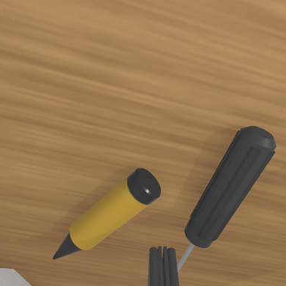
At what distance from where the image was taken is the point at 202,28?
11.0 cm

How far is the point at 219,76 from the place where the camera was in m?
0.120

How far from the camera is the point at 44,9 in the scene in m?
0.104

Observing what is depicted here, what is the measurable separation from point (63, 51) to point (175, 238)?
0.435 feet

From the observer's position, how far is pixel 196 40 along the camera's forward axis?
0.112 m

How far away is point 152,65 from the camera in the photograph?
0.383 feet

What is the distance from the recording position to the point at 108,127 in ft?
0.434

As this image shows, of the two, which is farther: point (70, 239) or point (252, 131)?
point (70, 239)

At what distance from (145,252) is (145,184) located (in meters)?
0.074

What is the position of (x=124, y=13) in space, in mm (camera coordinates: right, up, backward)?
(-7, 52, -106)

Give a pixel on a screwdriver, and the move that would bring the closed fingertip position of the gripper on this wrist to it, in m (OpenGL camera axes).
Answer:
(229, 186), offset (0.033, 0.036, -0.003)

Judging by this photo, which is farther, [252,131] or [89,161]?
[89,161]

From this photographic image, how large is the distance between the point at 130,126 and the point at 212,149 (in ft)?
0.148

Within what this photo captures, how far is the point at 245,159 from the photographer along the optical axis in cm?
12.3

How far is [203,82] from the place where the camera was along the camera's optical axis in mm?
121

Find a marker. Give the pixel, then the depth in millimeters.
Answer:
[111,212], 138 millimeters

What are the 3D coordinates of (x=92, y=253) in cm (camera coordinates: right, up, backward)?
(-3.5, -7.6, -18.2)

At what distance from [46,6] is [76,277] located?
7.02 inches
